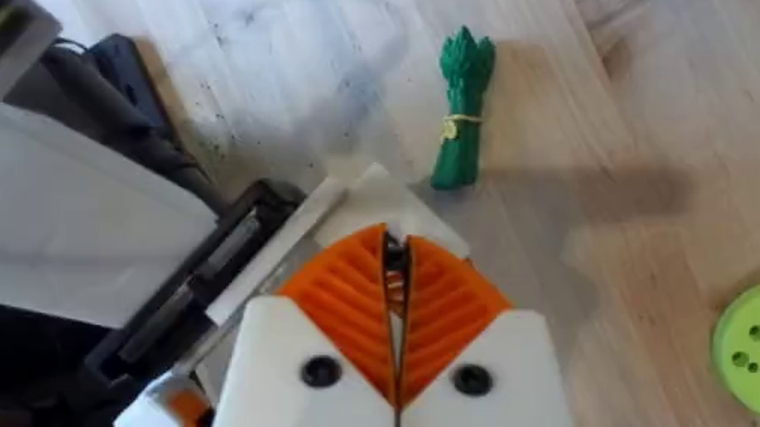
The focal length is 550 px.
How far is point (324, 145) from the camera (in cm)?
39.2
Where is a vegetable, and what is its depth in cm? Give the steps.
Pixel: (465, 110)
Edges: (448, 189), (471, 33)
Size in pixels = sqrt((471 - 448)^2 + (189 - 33)^2) = 158 px
Actual size ≈ 9.9 cm
Distance = focal length * actual size / size in pixels = 550 * 9.9 / 158 = 34.5 cm
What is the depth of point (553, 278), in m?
0.37
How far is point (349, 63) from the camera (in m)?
0.38
